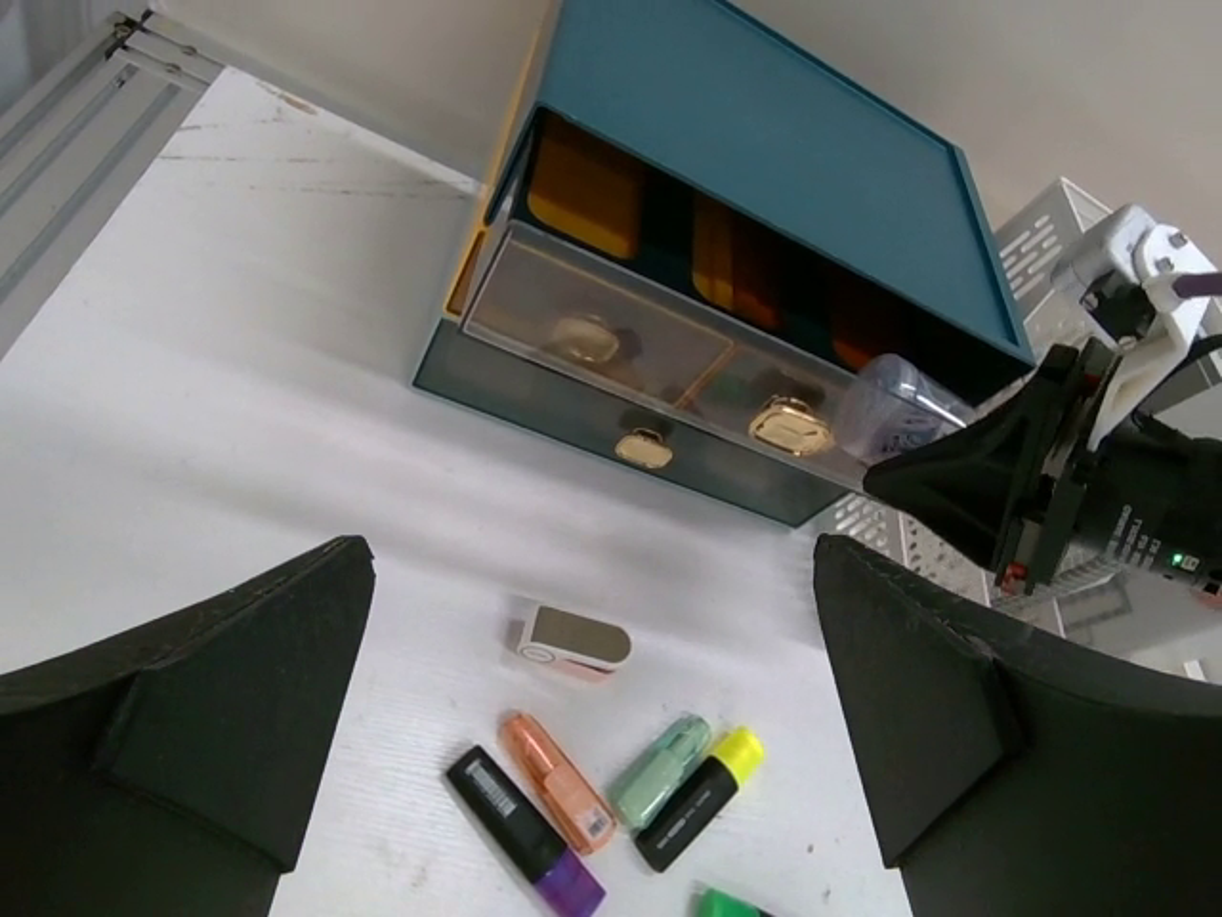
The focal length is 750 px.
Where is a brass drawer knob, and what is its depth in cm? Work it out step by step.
Pixel: (642, 447)
Edge pixels: (620, 439), (670, 458)
Apparent span = sqrt((670 - 620)^2 + (458 - 439)^2) = 53 px
Actual span ≈ 3.8 cm
Depth = focal length * actual span / apparent span = 750 * 3.8 / 53 = 53.8 cm
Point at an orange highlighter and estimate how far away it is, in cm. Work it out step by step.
Pixel: (579, 810)
Edge pixels: (510, 716), (602, 845)
Apparent span = sqrt((602 - 510)^2 + (845 - 716)^2) = 158 px
Actual span ≈ 8.5 cm
Depth = focal length * actual span / apparent span = 750 * 8.5 / 158 = 40.3 cm
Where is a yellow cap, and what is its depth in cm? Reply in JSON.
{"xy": [739, 749], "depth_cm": 47.1}
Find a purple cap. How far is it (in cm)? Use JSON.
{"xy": [569, 889], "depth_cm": 38.3}
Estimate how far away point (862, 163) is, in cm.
47.6
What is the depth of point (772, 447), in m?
0.529
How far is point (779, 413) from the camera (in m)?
0.491
